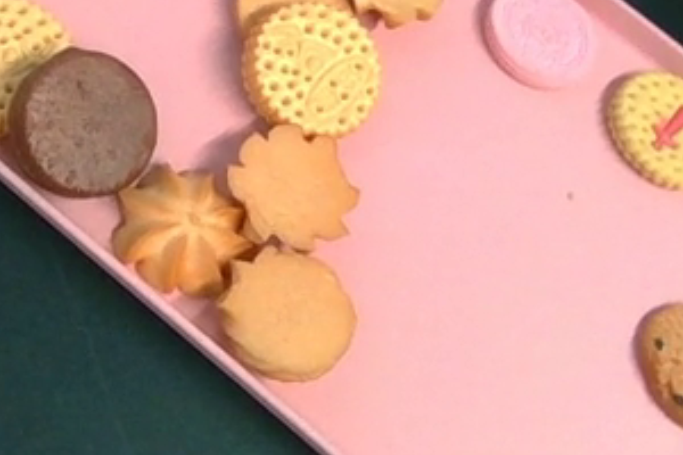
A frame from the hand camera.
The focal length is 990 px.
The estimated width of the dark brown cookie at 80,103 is 0.043 m.
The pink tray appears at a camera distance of 0.306 m.
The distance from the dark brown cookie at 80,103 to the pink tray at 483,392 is 0.152 m.
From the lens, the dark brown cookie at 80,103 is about 0.290 m away.
